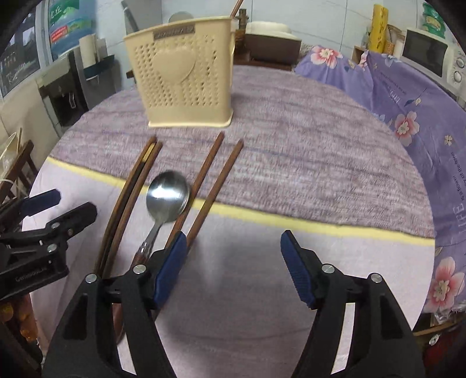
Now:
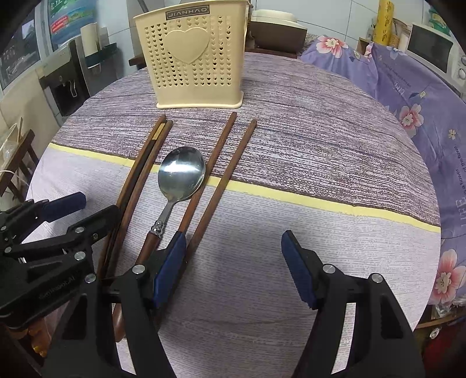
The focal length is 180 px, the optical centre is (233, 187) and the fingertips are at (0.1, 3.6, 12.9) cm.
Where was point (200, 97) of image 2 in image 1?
[189, 117]
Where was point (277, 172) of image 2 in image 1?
[260, 194]
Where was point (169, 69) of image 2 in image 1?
[159, 89]
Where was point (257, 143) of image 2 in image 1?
[242, 164]
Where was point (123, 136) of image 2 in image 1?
[116, 156]
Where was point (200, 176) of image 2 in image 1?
[184, 200]
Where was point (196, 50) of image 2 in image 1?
[184, 70]
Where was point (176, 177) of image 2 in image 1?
[162, 201]
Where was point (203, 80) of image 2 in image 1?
[191, 99]
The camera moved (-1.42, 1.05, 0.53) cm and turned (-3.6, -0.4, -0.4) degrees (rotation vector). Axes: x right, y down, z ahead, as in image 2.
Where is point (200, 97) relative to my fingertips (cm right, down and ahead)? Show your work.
Match in image 1: (189, 117)
Lens distortion: large, but it mostly cancels out here
With the camera's turn undone = (189, 117) rotated by (3.6, 0.4, 0.4) degrees = (190, 103)
Disparity in x = 190 - 200 = -10 px
Pixels from centre = 190 - 233 = -43 px
Depth = (focal length · move right - pixels from centre · move ahead) / disparity = (180 · (-1.42) - (-43) · 0.53) / (-10) = (-255.6 - (-22.79)) / (-10) = -232.81 / (-10) = 23.3 cm
Right of the camera ≈ -4.7 cm
Down from the camera ≈ -13.1 cm
From the fingertips = (right, down, depth) - fingertips = (-4.7, -13.1, 23.3) - (0.1, 3.6, 12.9) = (-4.8, -16.7, 10.4) cm
Between the fingers? no
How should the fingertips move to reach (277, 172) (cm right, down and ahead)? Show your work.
Match in image 1: (260, 194)
Lens distortion: small
With the camera's turn undone = (260, 194) rotated by (3.6, 0.4, 0.4) degrees = (261, 183)
Disparity in x = 261 - 277 = -16 px
Pixels from centre = 261 - 233 = 28 px
Depth = (focal length · move right - pixels from centre · move ahead) / disparity = (180 · (-1.42) - 28 · 0.53) / (-16) = (-255.6 - 14.84) / (-16) = -270.44 / (-16) = 16.9 cm
Right of the camera = (x - centre x) · depth / focal length = (277 - 233) · 16.9 / 180 = 4.1 cm
Down from the camera = (y - centre y) · depth / focal length = (172 - 187) · 16.9 / 180 = -1.4 cm
From the fingertips = (right, down, depth) - fingertips = (4.1, -1.4, 16.9) - (0.1, 3.6, 12.9) = (4.0, -5.0, 4.0) cm
Between the fingers? no
